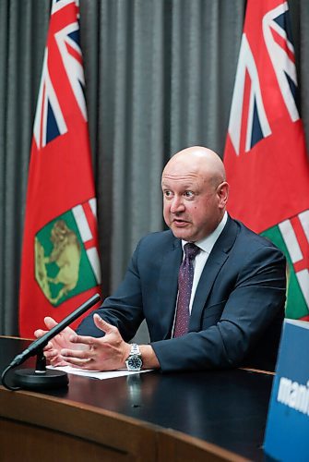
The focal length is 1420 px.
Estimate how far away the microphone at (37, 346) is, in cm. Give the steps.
Opposite edges: (1, 383), (100, 297)
Physical size across the view ≈ 33.3 cm
Size in pixels = √((100 − 1)² + (383 − 297)²) = 131 px
Depth = focal length × physical size / size in pixels = 1420 × 33.3 / 131 = 361.0 cm
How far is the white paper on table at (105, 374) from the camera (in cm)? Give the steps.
Opposite edges: (46, 366), (151, 371)
Physical size across the view ≈ 29.8 cm
Size in pixels = √((151 − 46)² + (371 − 366)²) = 105 px
Depth = focal length × physical size / size in pixels = 1420 × 29.8 / 105 = 403.0 cm
